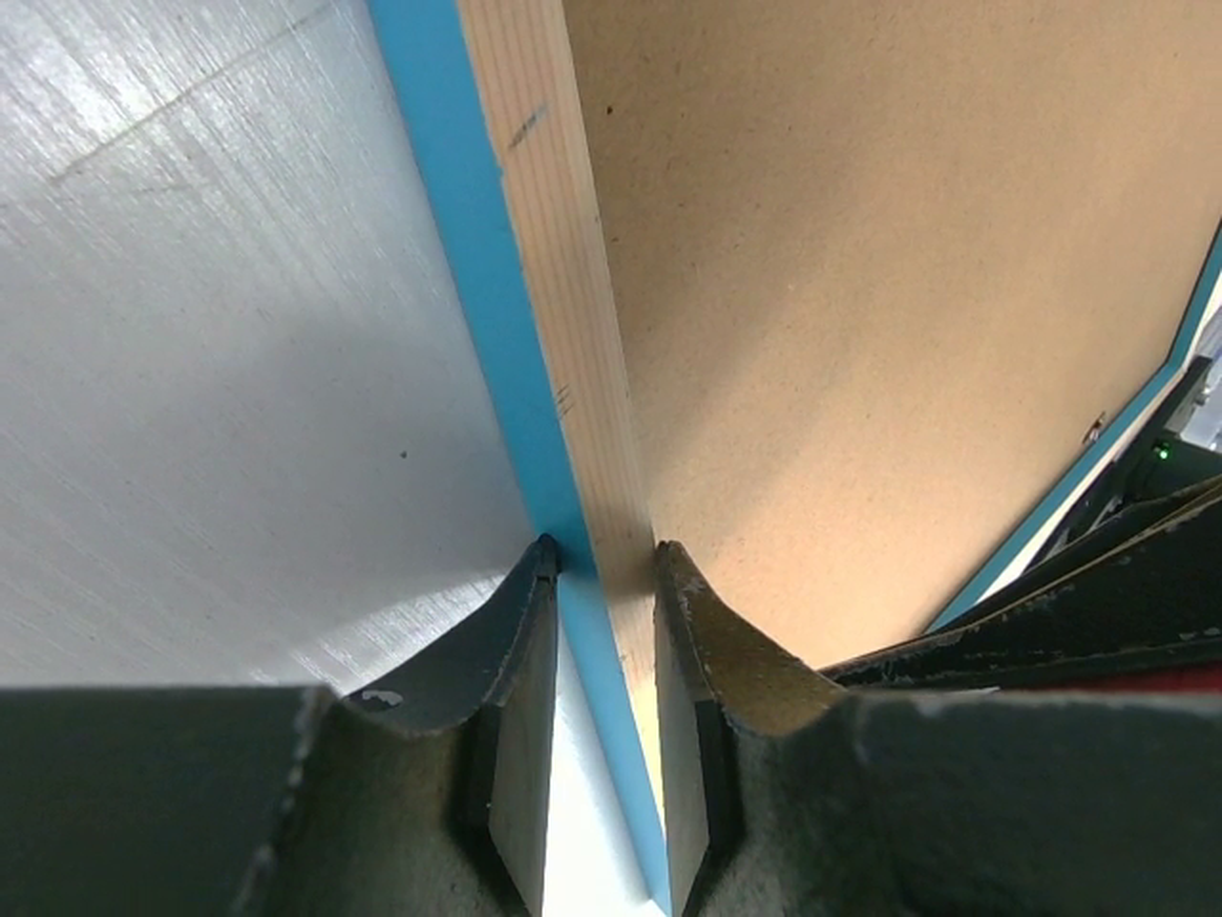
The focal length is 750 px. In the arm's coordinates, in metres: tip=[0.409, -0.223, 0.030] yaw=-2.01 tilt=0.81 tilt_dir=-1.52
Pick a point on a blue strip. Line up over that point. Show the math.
Blue strip: pixel (422, 42)
Going straight down, the gripper lands at: (575, 535)
Gap right in the picture: about -0.029 m
Gap up in the picture: about 0.089 m
Picture right, in the arm's axes = (cos(yaw), sin(yaw)) = (cos(-2.01), sin(-2.01)) = (-0.425, -0.905)
Picture up, in the arm's axes = (-sin(yaw), cos(yaw)) = (0.905, -0.425)
Move = gap right * picture right + gap up * picture up = -0.029 * (-0.425, -0.905) + 0.089 * (0.905, -0.425) = (0.093, -0.012) m
New position = tip + move = (0.409, -0.223) + (0.093, -0.012) = (0.502, -0.235) m
Length of the move = sqrt(0.093^2 + (-0.012)^2) = 0.094 m
Lined up to begin with (within 0.02 m)? 0.094 >= 0.02, so no
